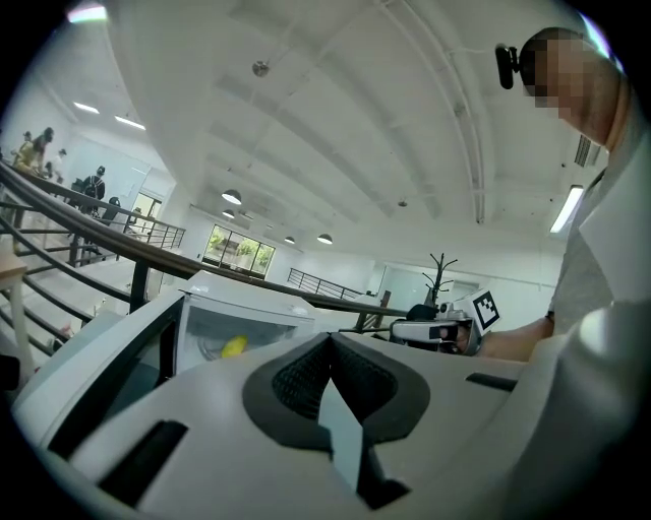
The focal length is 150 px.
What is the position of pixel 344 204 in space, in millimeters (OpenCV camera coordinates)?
(569, -1865, 5017)

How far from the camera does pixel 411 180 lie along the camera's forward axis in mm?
2738

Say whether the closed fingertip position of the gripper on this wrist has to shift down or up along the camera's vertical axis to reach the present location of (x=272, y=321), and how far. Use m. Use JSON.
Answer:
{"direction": "down", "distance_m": 0.110}

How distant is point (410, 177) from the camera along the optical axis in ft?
8.81

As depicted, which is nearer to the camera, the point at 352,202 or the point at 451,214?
the point at 451,214

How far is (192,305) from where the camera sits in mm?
270

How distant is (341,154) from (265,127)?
5.803ft

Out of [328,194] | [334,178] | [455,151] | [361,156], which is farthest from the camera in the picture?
[328,194]

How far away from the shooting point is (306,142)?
271.1 centimetres

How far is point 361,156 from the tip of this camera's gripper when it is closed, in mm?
3633

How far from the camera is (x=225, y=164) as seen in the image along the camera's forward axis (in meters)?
3.83

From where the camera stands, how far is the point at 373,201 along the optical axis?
413.4 centimetres

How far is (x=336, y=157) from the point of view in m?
3.14

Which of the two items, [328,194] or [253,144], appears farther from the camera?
[328,194]

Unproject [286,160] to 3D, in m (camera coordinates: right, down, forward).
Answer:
(-1.109, -2.666, 3.656)

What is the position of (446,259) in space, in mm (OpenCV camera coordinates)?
(3213, 0, 3570)

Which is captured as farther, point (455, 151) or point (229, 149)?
point (229, 149)

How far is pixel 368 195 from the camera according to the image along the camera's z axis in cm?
398.4

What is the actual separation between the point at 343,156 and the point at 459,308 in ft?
12.11

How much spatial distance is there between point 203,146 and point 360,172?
4315mm

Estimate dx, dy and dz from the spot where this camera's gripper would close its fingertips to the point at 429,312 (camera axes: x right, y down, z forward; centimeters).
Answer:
(74.0, 33.5, 86.2)

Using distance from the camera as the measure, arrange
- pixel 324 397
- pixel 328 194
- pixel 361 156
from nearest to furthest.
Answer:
pixel 324 397 < pixel 361 156 < pixel 328 194

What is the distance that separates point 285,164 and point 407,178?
3.17m

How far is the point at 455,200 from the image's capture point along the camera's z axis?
2813 mm

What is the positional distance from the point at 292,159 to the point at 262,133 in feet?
3.28

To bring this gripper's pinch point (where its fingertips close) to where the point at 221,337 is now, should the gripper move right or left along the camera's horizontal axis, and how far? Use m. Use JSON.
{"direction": "left", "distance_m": 0.384}

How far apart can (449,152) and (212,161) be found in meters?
6.02
